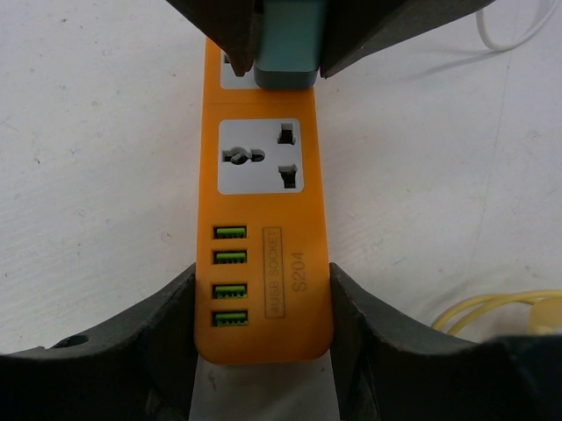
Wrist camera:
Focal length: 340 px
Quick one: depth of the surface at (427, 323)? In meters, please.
0.152 m

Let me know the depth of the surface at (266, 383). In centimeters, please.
13.9 cm

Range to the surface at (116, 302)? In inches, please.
5.7 in

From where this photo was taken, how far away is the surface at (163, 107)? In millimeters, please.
180 mm

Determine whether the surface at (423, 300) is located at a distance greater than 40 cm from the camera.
No

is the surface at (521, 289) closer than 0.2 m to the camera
Yes

